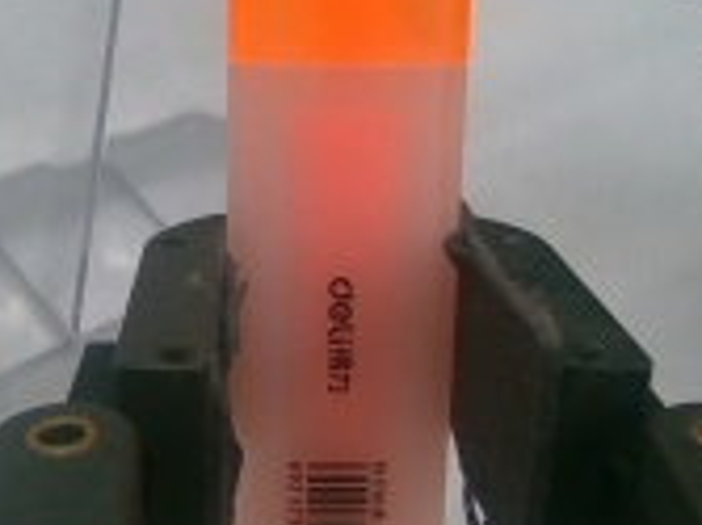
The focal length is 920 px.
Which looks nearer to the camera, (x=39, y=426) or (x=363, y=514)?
(x=39, y=426)

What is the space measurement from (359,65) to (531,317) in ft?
0.101

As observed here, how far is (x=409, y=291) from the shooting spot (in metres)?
0.094

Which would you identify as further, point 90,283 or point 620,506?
point 90,283

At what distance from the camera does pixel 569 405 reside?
3.01 inches

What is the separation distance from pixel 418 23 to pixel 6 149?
0.271 feet

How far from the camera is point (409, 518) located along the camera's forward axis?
97 millimetres

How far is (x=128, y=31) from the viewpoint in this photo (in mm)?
148

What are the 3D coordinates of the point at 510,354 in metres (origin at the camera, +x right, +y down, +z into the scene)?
(0.014, 0.008, 0.083)

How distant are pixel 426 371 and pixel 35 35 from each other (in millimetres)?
81

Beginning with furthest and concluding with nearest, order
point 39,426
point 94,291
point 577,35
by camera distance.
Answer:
point 577,35
point 94,291
point 39,426

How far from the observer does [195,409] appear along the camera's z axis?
0.245 ft

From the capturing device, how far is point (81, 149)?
160 mm

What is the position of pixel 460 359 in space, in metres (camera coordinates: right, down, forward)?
(0.011, 0.010, 0.094)

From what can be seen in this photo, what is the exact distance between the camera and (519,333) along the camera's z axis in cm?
8.2

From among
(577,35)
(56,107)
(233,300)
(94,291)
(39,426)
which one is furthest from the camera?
(577,35)

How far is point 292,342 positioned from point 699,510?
4.1cm

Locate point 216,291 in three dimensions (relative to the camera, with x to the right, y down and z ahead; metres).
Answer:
(-0.013, 0.003, 0.087)

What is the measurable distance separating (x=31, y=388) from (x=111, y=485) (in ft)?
0.467

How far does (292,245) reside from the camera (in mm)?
92

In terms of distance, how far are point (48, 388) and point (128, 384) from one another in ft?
0.440

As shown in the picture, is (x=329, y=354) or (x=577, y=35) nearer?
(x=329, y=354)

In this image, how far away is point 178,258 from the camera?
95mm
